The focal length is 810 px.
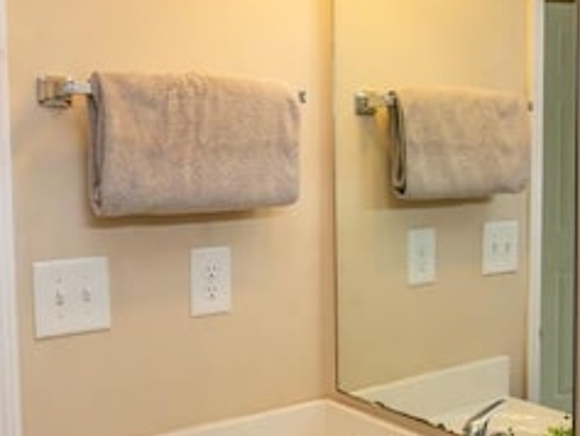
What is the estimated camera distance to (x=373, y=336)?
62.6 inches

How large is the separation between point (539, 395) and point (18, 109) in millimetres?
953

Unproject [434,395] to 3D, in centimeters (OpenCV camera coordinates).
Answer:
(27, 33, 145)

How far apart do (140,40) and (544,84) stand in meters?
0.68

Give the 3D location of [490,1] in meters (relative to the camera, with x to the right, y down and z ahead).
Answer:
(0.34, -0.36, 1.36)

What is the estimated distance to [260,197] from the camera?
144 cm

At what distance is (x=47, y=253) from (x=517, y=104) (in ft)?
2.64

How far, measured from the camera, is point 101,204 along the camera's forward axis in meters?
1.32

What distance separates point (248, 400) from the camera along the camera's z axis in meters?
1.58

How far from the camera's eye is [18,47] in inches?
52.4

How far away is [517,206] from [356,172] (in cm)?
40

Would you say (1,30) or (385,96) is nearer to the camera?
(1,30)

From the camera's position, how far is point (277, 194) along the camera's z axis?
57.3 inches

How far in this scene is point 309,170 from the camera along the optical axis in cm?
164

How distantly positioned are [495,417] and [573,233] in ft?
1.17

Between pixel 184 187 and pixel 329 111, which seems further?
pixel 329 111

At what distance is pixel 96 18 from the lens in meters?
1.40

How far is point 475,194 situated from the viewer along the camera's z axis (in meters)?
1.40

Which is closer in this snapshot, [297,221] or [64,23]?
[64,23]

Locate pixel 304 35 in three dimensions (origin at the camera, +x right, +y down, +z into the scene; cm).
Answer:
(3, -36, 163)

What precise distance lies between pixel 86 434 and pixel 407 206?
0.72 metres
